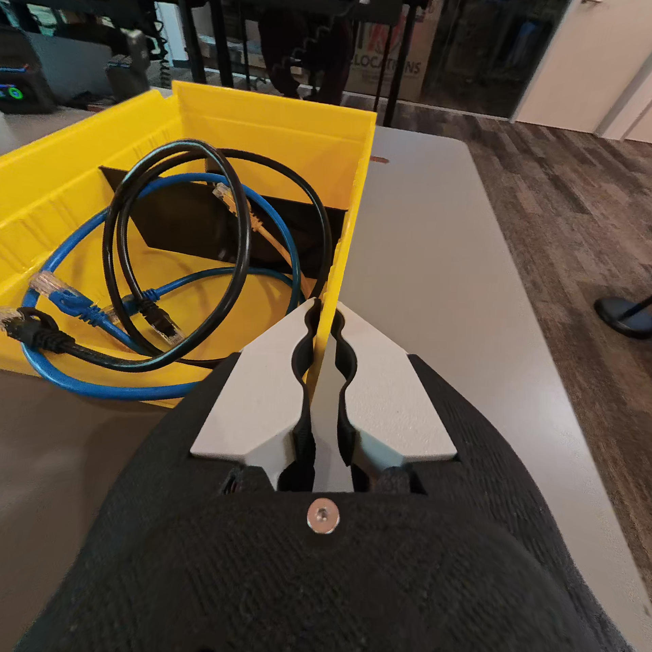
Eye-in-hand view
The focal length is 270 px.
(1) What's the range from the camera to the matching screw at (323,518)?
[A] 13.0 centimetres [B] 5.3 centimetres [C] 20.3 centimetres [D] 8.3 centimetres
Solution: B
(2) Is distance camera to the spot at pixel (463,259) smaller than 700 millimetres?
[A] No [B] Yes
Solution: B
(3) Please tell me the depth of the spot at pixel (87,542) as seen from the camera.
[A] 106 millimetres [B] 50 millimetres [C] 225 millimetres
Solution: B
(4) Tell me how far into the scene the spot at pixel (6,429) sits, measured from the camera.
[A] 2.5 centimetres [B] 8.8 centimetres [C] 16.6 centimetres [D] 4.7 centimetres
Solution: C
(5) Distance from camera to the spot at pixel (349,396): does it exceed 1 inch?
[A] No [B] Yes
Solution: B
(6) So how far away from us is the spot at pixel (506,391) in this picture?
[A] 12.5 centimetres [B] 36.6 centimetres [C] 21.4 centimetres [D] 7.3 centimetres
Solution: C
